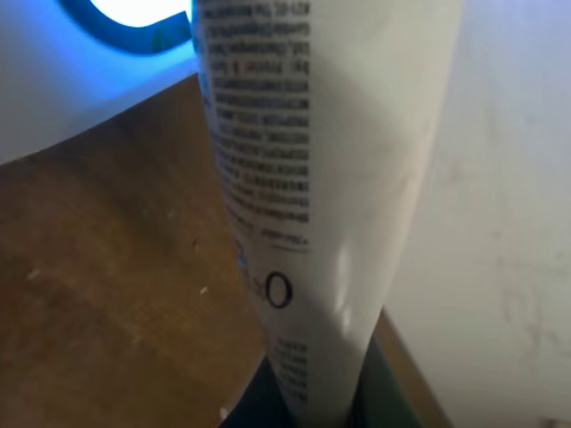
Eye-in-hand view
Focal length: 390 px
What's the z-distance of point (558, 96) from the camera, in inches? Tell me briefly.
6.8 inches, roughly.
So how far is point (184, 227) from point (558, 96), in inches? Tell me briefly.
7.5 inches or so.
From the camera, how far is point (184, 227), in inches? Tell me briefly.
Roughly 7.4 inches from the viewpoint.
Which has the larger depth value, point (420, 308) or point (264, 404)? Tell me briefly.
Point (420, 308) is further away.
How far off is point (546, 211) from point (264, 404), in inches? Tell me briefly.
Roughly 9.1 inches in a straight line.
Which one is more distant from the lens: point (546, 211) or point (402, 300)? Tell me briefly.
It would be point (402, 300).
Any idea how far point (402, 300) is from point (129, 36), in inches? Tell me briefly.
Somewhere around 12.9 inches.
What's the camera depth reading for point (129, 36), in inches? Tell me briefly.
Approximately 3.7 inches.
